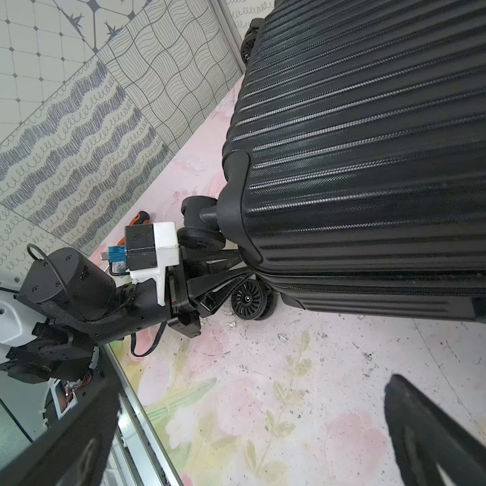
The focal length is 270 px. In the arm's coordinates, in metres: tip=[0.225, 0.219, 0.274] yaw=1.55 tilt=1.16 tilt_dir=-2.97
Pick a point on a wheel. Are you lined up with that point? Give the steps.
Wheel: pixel (247, 299)
Going straight down, the gripper lands at: (346, 442)
Gap right in the image: about -0.103 m
Gap up in the image: about 0.160 m
Image right, in the arm's axes = (cos(yaw), sin(yaw)) = (cos(1.55), sin(1.55)) = (0.021, 1.000)
Image up, in the arm's axes = (-sin(yaw), cos(yaw)) = (-1.000, 0.021)
Move = gap right * image right + gap up * image up = -0.103 * (0.021, 1.000) + 0.160 * (-1.000, 0.021) = (-0.162, -0.100) m
Goal = tip + move = (0.225, 0.219) + (-0.162, -0.100) = (0.063, 0.119) m
Distance to move = sqrt((-0.162)^2 + (-0.100)^2) = 0.190 m
Lined up (within 0.02 m)? 0.190 >= 0.02, so no
